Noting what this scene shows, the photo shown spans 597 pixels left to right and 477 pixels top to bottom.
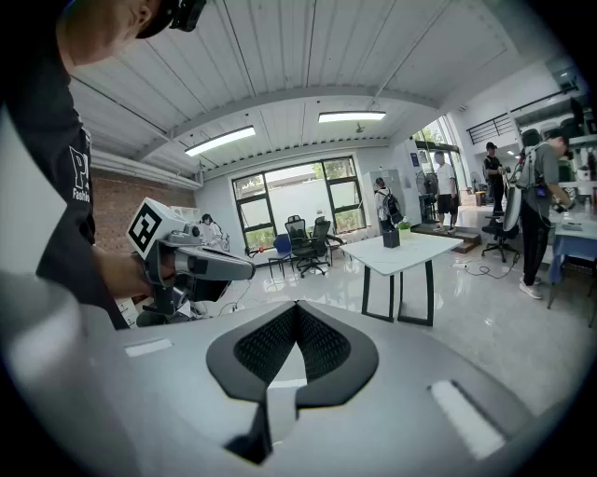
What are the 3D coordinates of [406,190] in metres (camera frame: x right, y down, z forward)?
(2.891, -1.168, 3.180)

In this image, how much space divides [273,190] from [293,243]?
169.1 centimetres

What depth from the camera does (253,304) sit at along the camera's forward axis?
1.943 m

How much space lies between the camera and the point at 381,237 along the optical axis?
1262mm

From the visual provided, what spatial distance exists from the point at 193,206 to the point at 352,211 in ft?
14.857

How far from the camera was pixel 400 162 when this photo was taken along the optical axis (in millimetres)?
3523

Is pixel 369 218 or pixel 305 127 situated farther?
pixel 369 218

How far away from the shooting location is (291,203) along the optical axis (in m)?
3.852

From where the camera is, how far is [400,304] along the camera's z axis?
1.173 meters

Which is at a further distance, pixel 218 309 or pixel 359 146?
pixel 359 146

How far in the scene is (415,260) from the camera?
24.47 inches

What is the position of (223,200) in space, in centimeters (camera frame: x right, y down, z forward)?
(-208.0, -90.4, 353.7)

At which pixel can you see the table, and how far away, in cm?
(410, 253), 71.5 cm

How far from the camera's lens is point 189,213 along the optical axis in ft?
9.423

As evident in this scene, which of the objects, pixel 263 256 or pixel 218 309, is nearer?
pixel 218 309

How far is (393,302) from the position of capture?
784 millimetres

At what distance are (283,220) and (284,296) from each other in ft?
7.570

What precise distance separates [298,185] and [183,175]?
3.206m
